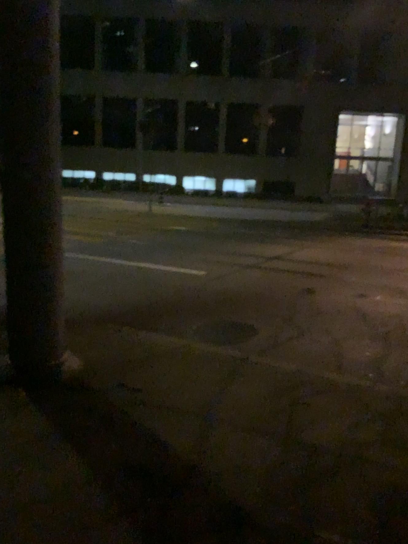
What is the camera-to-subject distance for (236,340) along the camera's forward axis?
471cm

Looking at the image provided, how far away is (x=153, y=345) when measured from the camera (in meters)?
4.42

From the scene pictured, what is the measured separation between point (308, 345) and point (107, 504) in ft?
9.70

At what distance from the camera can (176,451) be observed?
8.48 feet

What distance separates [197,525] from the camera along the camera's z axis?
2.08 m

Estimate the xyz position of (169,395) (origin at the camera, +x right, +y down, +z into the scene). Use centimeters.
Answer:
(-23, 82, 329)

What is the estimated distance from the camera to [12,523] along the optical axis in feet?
6.76

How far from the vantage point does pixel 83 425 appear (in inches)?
113

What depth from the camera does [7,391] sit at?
133 inches

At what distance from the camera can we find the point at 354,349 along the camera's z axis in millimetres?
4745

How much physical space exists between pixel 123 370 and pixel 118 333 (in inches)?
38.8

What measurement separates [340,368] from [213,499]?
2.24m

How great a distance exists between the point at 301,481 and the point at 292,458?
0.20m

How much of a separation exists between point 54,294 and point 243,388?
59.3 inches

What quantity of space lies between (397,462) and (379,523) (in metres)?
0.52

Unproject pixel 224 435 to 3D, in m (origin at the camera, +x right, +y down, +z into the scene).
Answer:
(0.12, 0.91, 2.77)

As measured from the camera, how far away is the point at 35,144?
3.30m

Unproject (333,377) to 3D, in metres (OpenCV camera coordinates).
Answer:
(1.01, 0.83, 3.90)
